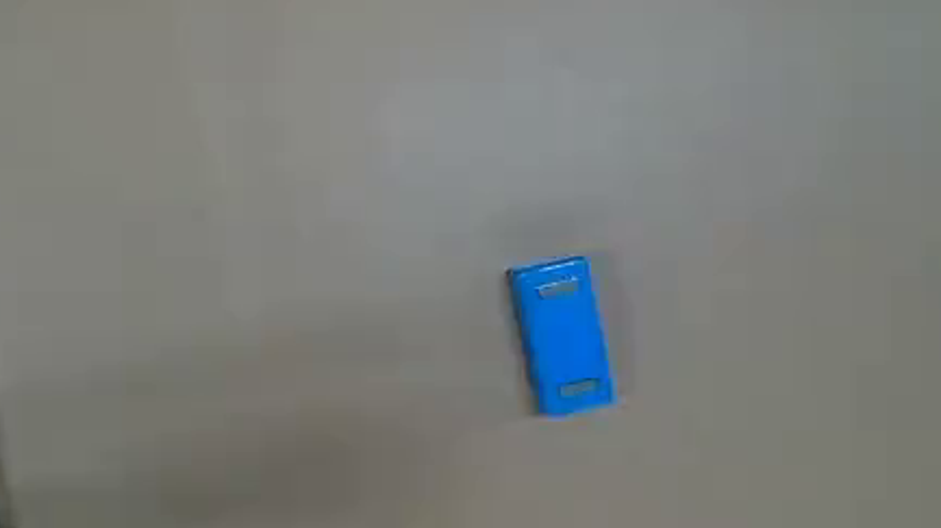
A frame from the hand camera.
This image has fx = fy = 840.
- The blue rectangular eraser width? Tell me briefly.
- About 5.5 centimeters.
- Please estimate the real-world length of the blue rectangular eraser, taking its longest visible dimension. Tell me briefly.
- I make the blue rectangular eraser about 10.8 centimeters.
- How far does the camera sit from the blue rectangular eraser? Tell me briefly.
- I'd estimate 59.5 centimeters.
